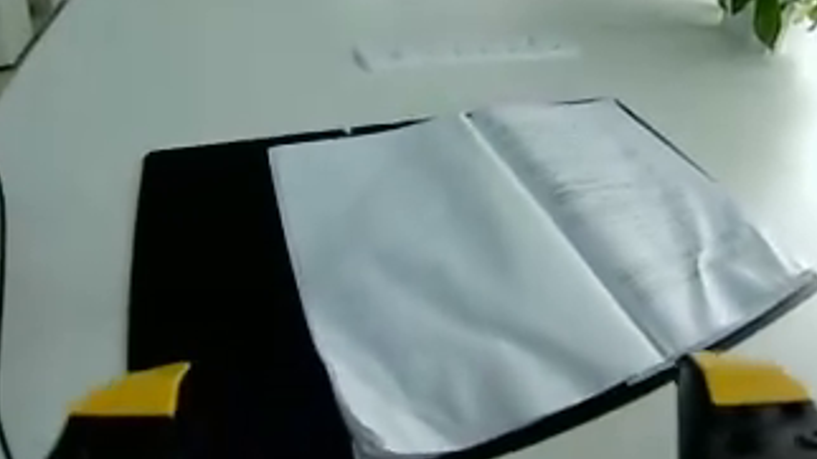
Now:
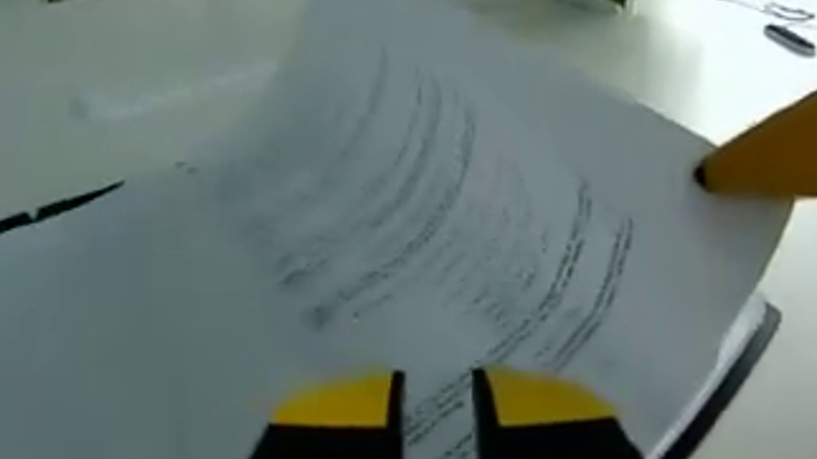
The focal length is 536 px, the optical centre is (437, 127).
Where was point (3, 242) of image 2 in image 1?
[329, 147]
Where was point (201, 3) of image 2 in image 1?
out of view
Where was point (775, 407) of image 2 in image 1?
[806, 331]
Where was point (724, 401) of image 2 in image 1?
[778, 318]
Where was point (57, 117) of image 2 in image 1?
[340, 61]
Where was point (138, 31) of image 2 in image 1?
out of view
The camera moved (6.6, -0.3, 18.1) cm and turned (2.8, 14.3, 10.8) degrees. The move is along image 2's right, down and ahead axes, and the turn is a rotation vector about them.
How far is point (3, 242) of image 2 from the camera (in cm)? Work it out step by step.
Match in image 1: (329, 147)
Lens distortion: too large to triangulate
Depth ≈ 23.5 cm
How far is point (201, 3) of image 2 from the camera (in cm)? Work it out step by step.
Match in image 1: out of view, so can't triangulate
Depth ≈ 73.6 cm
